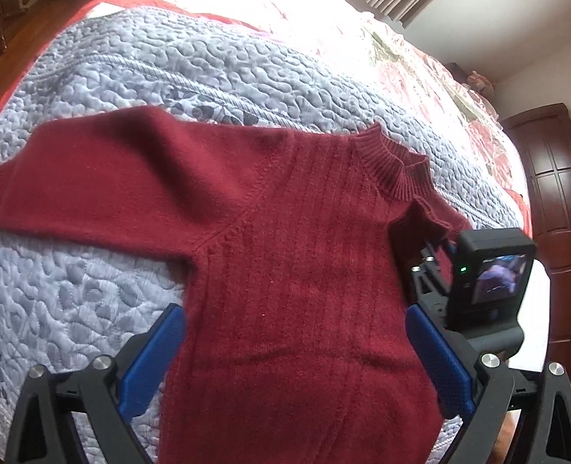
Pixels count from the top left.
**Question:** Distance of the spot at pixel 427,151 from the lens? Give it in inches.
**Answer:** Estimated at 16.2 in.

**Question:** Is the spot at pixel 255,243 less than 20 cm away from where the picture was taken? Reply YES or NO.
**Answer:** NO.

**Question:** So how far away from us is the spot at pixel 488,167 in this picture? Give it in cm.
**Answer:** Estimated at 93.2 cm.

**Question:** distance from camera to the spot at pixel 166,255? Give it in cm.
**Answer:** Estimated at 24.5 cm.

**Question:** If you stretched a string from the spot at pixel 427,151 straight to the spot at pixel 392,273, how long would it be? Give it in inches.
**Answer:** Around 9.0 in, point to point.

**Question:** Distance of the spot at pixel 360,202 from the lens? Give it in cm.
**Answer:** The camera is 36.5 cm from the spot at pixel 360,202.

